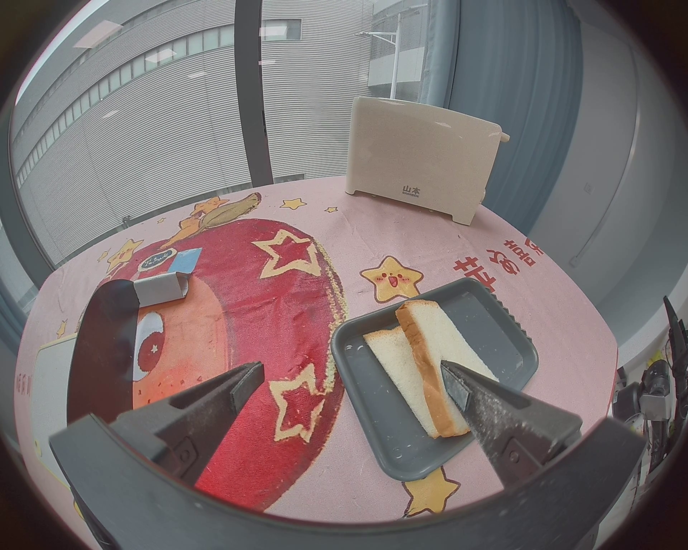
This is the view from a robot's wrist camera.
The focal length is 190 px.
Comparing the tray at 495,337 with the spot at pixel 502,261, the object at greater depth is the spot at pixel 502,261.
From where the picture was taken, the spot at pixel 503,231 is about 28.2 centimeters away.
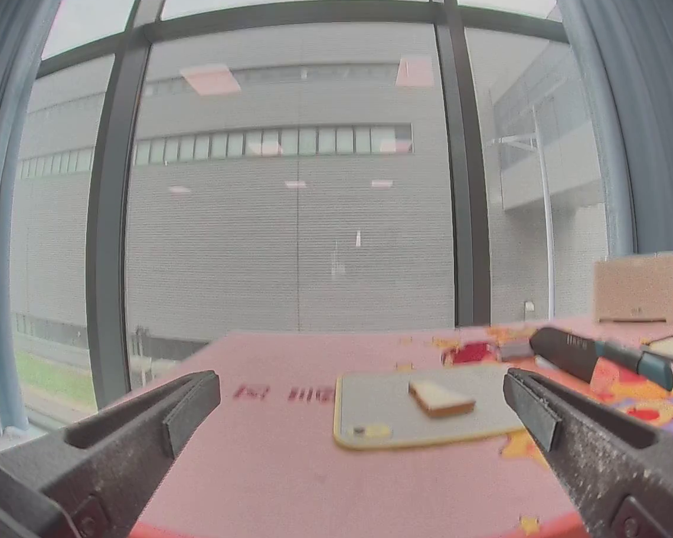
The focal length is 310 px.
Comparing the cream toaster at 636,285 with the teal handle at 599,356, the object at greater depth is the cream toaster.
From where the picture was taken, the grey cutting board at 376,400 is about 38.3 centimeters away.
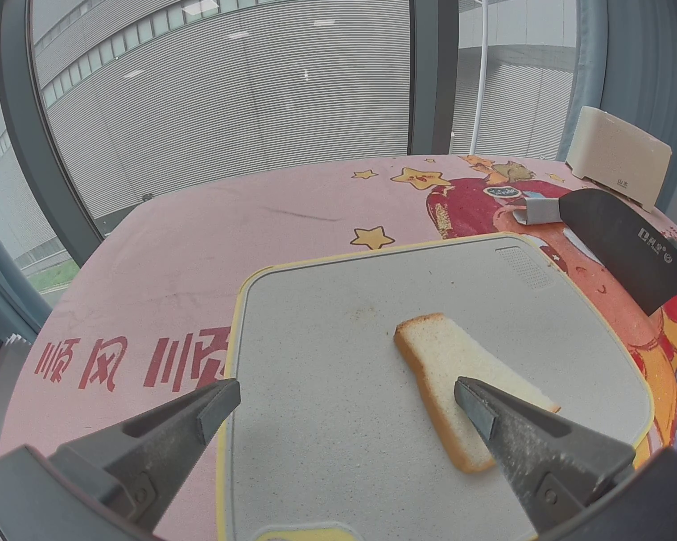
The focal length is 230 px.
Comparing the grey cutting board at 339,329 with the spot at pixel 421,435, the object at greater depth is the grey cutting board at 339,329.
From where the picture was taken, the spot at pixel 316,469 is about 7.9 centimeters away.
